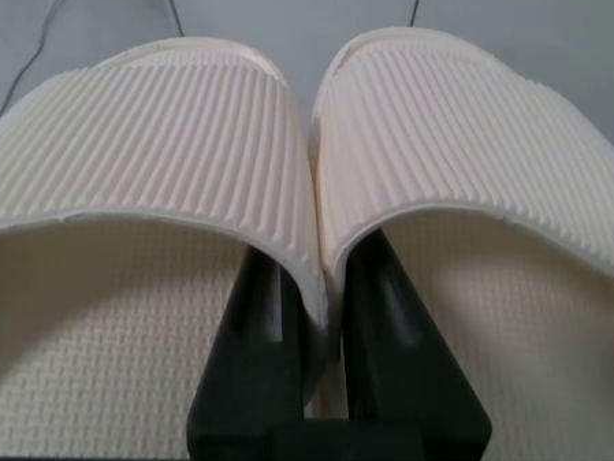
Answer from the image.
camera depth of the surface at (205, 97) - 5.2 in
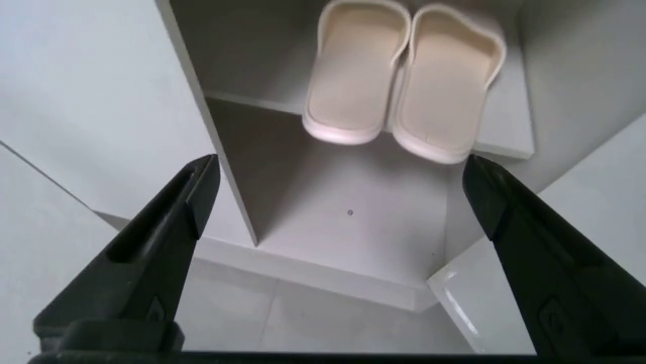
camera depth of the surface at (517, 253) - 3.7 in
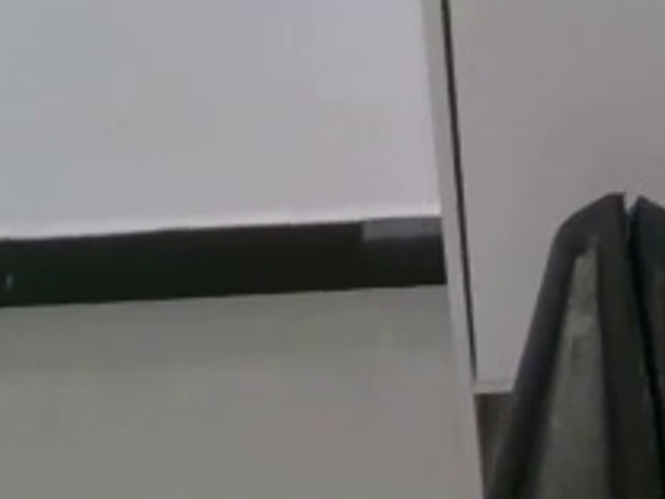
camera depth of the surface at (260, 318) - 38.3 in
